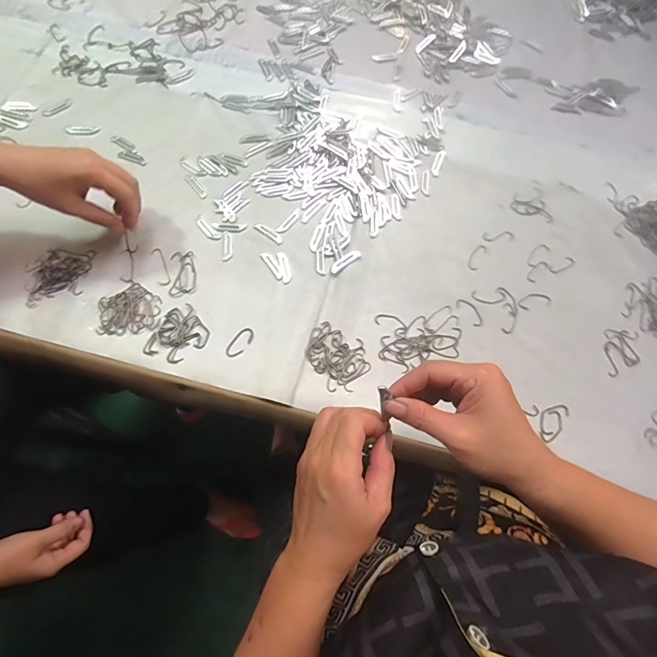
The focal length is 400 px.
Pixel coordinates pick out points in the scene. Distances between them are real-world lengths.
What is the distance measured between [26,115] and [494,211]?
633 millimetres

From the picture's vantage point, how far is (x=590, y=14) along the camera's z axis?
0.652m

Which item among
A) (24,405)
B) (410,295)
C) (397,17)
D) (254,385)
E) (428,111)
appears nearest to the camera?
(254,385)

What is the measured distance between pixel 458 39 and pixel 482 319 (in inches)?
17.82

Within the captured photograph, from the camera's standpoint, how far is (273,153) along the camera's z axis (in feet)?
1.783

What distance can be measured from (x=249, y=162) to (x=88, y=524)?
1.675 ft

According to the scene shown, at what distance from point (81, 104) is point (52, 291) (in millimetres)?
283

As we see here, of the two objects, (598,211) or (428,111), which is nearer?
(598,211)

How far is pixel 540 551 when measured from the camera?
0.254 meters

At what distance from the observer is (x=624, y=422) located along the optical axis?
0.426m

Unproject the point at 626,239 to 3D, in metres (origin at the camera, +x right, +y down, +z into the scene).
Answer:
(0.377, -0.112, 0.506)

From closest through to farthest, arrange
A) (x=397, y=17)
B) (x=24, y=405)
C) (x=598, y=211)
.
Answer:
(x=598, y=211), (x=397, y=17), (x=24, y=405)

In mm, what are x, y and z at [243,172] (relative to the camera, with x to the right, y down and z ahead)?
(-111, -202, 534)

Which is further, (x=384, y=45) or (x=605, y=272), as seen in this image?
(x=384, y=45)

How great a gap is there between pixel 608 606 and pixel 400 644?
0.119 m

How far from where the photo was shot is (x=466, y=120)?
0.570 meters

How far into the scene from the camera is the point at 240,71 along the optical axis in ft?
1.951

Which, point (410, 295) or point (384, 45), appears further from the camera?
point (384, 45)

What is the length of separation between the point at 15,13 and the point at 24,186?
1.453 feet

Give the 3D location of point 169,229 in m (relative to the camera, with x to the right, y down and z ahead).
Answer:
(-0.191, -0.119, 0.494)

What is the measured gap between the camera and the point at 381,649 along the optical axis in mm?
226

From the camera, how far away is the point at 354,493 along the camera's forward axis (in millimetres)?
271

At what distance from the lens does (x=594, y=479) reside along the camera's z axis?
285 mm
